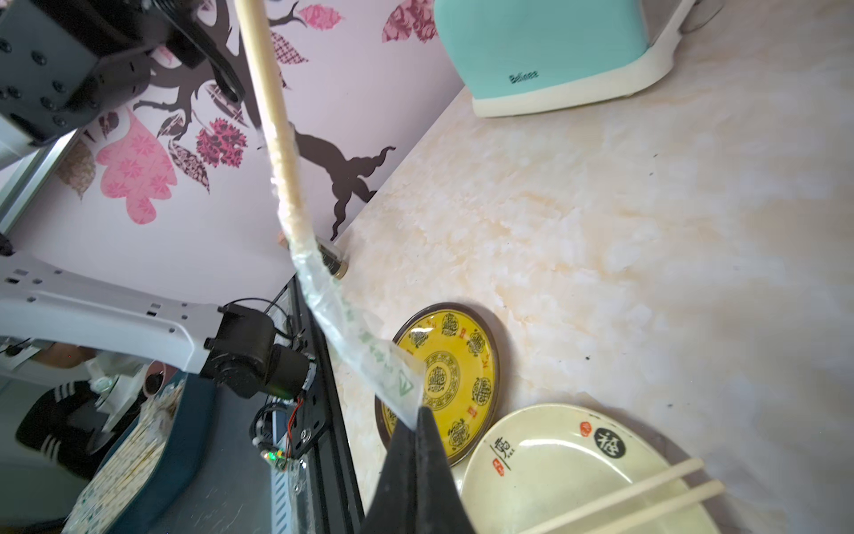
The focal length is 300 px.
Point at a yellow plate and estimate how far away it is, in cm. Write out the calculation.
Location: (446, 336)
Endpoints: (428, 307), (485, 431)
Apparent size = √((485 − 428)² + (431 − 307)²) = 136 px
Physical size ≈ 13.7 cm
Depth = focal length × physical size / apparent size = 300 × 13.7 / 136 = 30.2 cm
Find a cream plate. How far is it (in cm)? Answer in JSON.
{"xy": [556, 455], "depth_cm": 21.2}
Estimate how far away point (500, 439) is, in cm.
23.2
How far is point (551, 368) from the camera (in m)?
0.25
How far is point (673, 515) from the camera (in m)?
0.16
